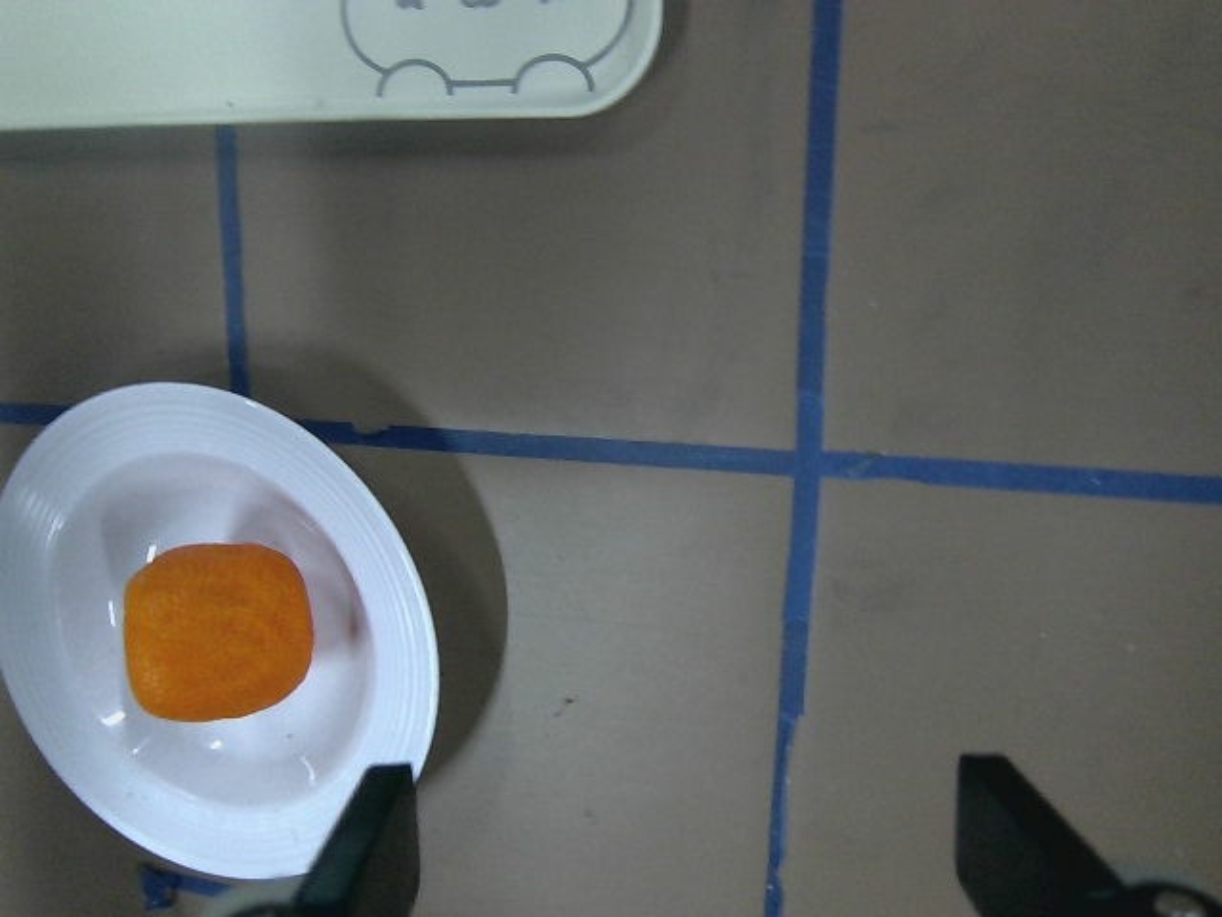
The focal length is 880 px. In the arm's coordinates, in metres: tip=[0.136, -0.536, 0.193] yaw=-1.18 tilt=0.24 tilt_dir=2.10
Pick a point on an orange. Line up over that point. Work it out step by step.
Orange: pixel (218, 629)
Spot straight below the gripper: (764, 547)
Offset right in the image ≈ -0.199 m
Offset up in the image ≈ -0.024 m
Image right, in the arm's axes = (cos(yaw), sin(yaw)) = (cos(-1.18), sin(-1.18)) = (0.381, -0.925)
Image up, in the arm's axes = (-sin(yaw), cos(yaw)) = (0.925, 0.381)
Move = offset right · image right + offset up · image up = -0.199 · (0.381, -0.925) + (-0.024) · (0.925, 0.381) = (-0.098, 0.175) m
Goal = tip + move = (0.136, -0.536) + (-0.098, 0.175) = (0.038, -0.361) m
Distance to move = √((-0.098)² + 0.175²) = 0.201 m
Lined up to begin with (within 0.02 m)? 0.201 ≥ 0.02, so no
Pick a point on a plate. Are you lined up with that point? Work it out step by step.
Plate: pixel (146, 469)
Spot straight below the gripper: (764, 547)
Offset right in the image ≈ -0.260 m
Offset up in the image ≈ 0.030 m
Image right, in the arm's axes = (cos(yaw), sin(yaw)) = (cos(-1.18), sin(-1.18)) = (0.381, -0.925)
Image up, in the arm's axes = (-sin(yaw), cos(yaw)) = (0.925, 0.381)
Move = offset right · image right + offset up · image up = -0.260 · (0.381, -0.925) + 0.030 · (0.925, 0.381) = (-0.071, 0.252) m
Goal = tip + move = (0.136, -0.536) + (-0.071, 0.252) = (0.065, -0.284) m
Distance to move = √((-0.071)² + 0.252²) = 0.262 m
Lined up (within 0.02 m)? 0.262 ≥ 0.02, so no
